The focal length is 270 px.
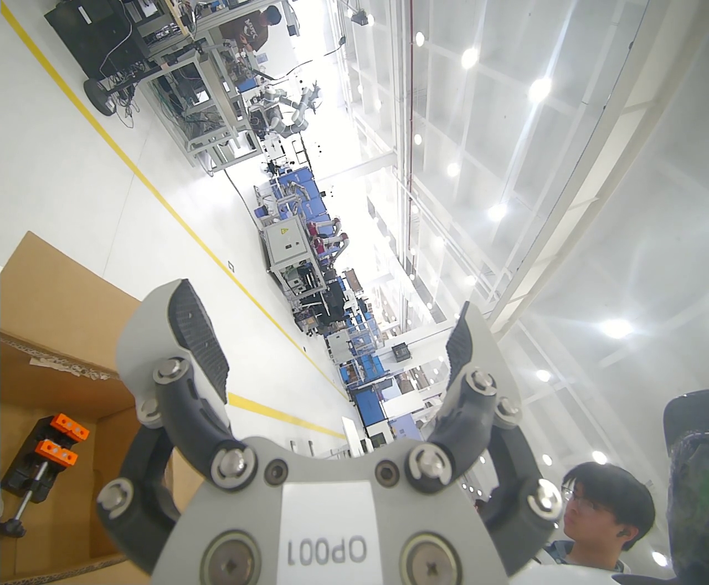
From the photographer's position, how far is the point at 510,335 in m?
8.465

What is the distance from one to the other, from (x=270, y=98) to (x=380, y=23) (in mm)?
5812

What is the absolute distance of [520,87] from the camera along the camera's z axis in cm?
489.9

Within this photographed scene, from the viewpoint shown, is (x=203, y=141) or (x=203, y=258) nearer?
(x=203, y=258)

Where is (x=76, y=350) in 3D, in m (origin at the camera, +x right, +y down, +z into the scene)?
(-0.337, 0.081, 0.322)

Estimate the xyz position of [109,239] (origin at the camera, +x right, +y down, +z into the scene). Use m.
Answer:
(-1.321, -0.287, 1.477)

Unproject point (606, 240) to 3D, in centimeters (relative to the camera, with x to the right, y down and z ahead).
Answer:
(568.2, -101.7, 522.3)

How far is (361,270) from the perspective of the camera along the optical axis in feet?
29.685

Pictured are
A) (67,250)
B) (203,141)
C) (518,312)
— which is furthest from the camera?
(518,312)

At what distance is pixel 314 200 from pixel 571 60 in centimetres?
554.0

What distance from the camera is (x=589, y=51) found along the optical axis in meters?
3.527

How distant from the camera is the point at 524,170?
573.2 centimetres

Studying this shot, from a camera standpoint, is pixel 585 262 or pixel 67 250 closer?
pixel 67 250

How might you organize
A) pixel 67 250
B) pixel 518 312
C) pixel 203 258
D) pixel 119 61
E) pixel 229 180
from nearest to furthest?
pixel 67 250 < pixel 119 61 < pixel 203 258 < pixel 229 180 < pixel 518 312

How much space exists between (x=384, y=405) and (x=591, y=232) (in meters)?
6.617

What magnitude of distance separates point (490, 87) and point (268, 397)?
292.76 inches

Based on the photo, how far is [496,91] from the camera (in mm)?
5426

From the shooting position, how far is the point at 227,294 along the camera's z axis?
2.865 meters

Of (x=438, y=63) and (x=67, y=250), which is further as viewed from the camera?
(x=438, y=63)

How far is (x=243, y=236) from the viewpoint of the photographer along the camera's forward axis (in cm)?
421.4

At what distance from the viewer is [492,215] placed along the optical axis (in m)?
6.976

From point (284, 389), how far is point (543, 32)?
7072 millimetres

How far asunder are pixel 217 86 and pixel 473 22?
229.13 inches
